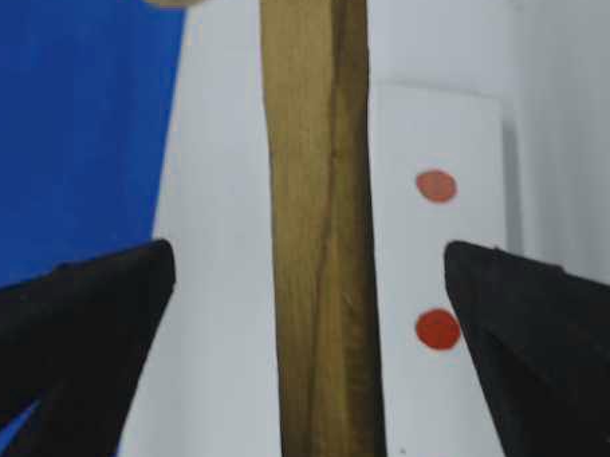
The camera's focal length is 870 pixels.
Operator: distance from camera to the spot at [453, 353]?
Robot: 32.1 cm
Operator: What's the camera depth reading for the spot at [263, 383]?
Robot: 32.6 cm
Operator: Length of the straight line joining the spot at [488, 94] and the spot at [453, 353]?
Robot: 13.4 cm
